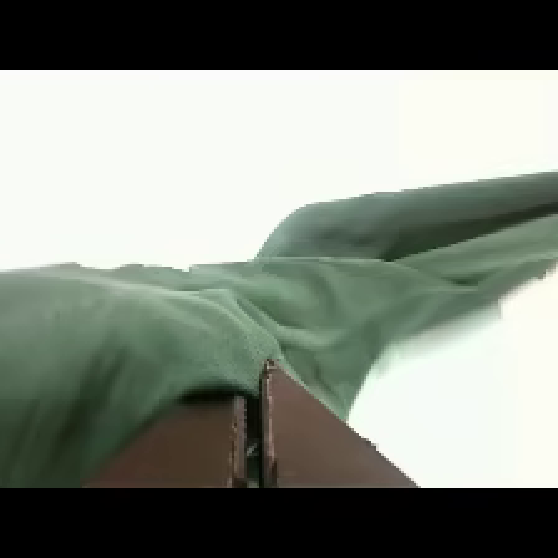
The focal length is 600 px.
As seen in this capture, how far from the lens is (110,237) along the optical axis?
58.3 cm

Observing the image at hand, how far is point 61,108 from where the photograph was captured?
1.955 feet

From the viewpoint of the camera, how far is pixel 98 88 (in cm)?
62.3

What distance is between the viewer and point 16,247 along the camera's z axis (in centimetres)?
52.4

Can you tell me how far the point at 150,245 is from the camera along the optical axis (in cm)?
59.7

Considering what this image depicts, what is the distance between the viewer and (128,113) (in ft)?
2.057

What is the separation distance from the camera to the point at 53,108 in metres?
0.591

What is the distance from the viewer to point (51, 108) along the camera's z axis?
0.589m
